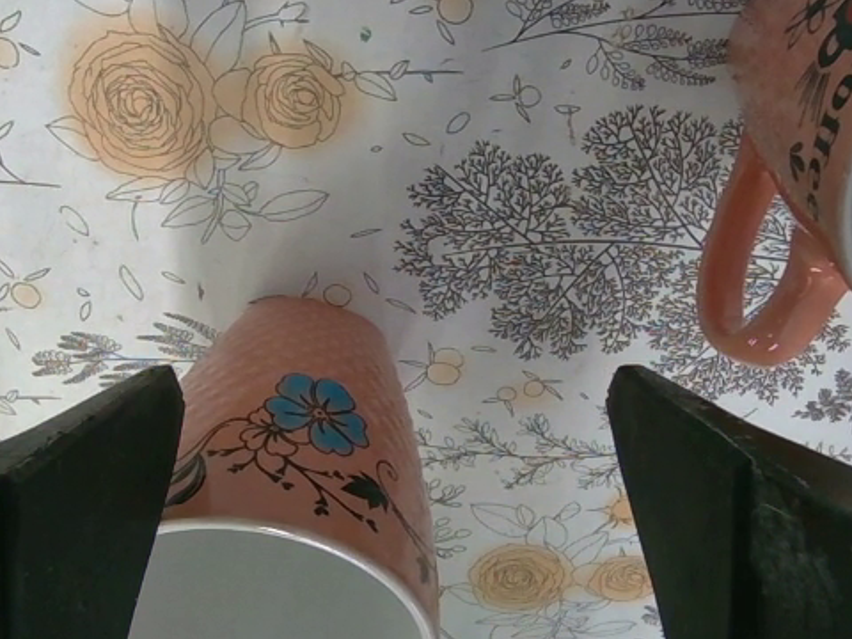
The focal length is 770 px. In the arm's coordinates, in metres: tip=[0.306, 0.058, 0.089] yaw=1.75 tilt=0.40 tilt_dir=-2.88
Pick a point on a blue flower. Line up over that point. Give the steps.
Blue flower: at (323, 412)
Spot straight below the gripper: (406, 218)
Error right in the picture ≈ -0.017 m
Error up in the picture ≈ -0.019 m
Picture right, in the arm's axes = (cos(yaw), sin(yaw)) = (cos(1.75), sin(1.75)) = (-0.178, 0.984)
Picture up, in the arm's axes = (-sin(yaw), cos(yaw)) = (-0.984, -0.178)
Move = error right × picture right + error up × picture up = -0.017 × (-0.178, 0.984) + (-0.019) × (-0.984, -0.178) = (0.022, -0.013) m
Goal = tip + move = (0.306, 0.058) + (0.022, -0.013) = (0.328, 0.045) m
Length of the move = √(0.022² + (-0.013)²) = 0.026 m
Already lined up (within 0.02 m)? 0.026 ≥ 0.02, so no
